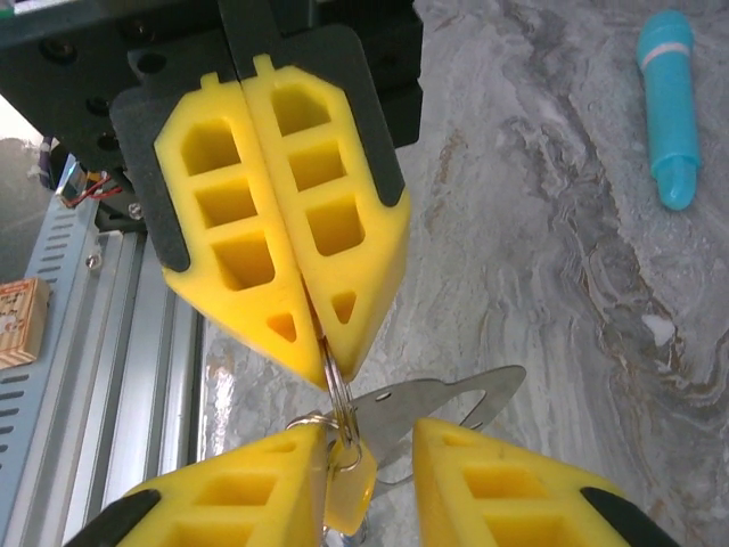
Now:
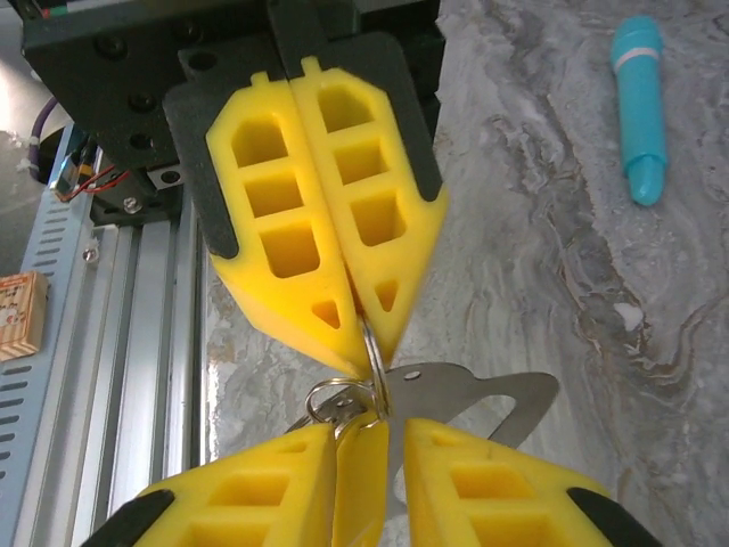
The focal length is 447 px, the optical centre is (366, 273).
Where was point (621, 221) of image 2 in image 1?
[649, 227]
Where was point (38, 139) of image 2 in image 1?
[49, 146]
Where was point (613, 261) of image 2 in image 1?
[641, 270]
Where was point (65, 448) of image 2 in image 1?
[57, 461]
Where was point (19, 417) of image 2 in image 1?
[14, 428]
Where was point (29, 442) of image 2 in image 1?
[22, 453]
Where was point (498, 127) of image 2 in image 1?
[516, 129]
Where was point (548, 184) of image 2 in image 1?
[569, 187]
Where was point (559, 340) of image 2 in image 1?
[582, 354]
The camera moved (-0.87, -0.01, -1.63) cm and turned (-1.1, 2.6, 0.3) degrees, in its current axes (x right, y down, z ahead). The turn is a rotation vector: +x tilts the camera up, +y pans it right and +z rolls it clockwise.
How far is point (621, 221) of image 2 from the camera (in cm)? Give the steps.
Match in image 1: (649, 227)
Lens distortion: small
Without the rotation = (649, 227) rotated by (1.1, -2.6, -0.3) degrees = (622, 218)
Parallax in y = 218 - 221 = -3 px, too small to triangulate
Estimated depth: about 35.3 cm
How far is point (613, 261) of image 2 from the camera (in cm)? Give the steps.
Match in image 1: (641, 270)
Lens distortion: small
Without the rotation = (641, 270) rotated by (1.1, -2.6, -0.3) degrees = (614, 260)
Parallax in x = 614 - 613 = 1 px, too small to triangulate
Estimated depth: about 33.3 cm
